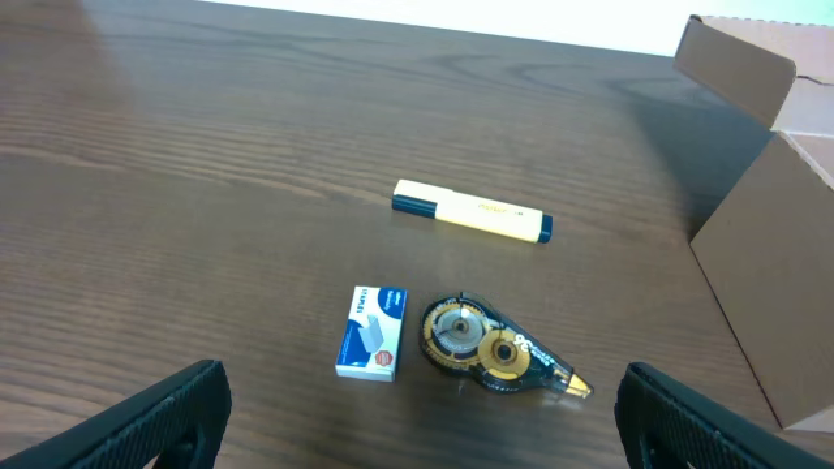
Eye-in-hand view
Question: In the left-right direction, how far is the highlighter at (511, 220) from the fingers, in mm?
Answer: 66 mm right, more or less.

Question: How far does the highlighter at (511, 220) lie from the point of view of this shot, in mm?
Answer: Estimated at 301 mm.

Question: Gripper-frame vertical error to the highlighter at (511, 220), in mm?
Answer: The gripper should go 51 mm down.

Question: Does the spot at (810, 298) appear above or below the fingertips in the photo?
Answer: The spot at (810, 298) appears above the fingertips in the photo.

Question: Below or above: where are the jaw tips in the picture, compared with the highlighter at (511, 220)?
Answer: The jaw tips appear below the highlighter at (511, 220) in the picture.

